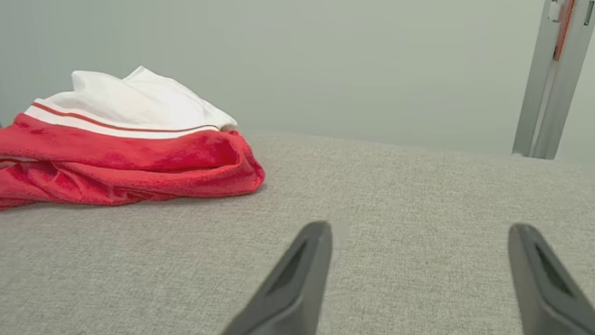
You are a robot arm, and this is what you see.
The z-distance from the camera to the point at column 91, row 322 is 26.2 centimeters.
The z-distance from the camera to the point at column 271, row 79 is 80.1 centimeters.
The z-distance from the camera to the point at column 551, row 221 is 30.7 centimeters.
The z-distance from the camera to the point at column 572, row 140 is 68.8 centimeters.
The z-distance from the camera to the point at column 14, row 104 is 95.9 centimeters.
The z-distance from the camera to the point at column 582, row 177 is 38.0 centimeters.
